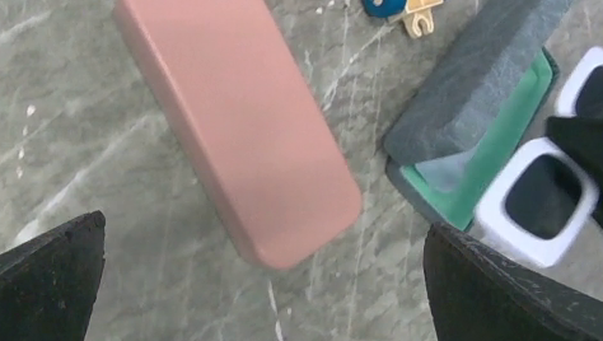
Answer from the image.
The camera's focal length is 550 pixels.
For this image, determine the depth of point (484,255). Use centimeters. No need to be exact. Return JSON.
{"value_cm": 12}
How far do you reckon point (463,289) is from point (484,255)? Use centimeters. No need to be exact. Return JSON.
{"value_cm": 1}
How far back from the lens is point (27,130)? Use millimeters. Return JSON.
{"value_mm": 252}
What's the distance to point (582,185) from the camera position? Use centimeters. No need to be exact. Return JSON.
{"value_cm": 28}
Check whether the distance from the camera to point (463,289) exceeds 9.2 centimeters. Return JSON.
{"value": true}
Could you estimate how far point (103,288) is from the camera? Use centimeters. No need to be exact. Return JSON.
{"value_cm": 26}
